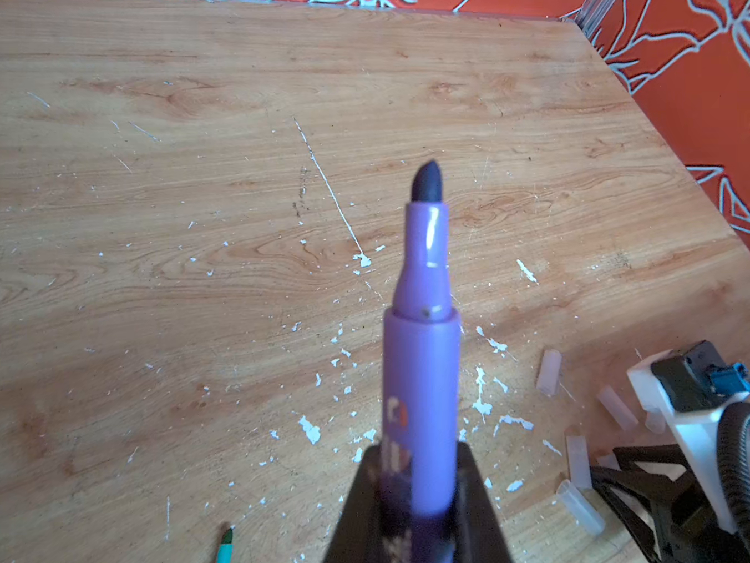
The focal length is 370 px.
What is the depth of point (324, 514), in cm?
25.3
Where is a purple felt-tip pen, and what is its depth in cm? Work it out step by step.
Location: (420, 365)
Opposite edges: (383, 378), (458, 380)
Size in pixels = √((458 − 383)² + (380 − 378)²) = 75 px
Real size ≈ 1.4 cm
Depth = focal length × real size ÷ size in pixels = 370 × 1.4 ÷ 75 = 6.9 cm
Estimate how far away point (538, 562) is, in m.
0.275
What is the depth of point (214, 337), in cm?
28.4
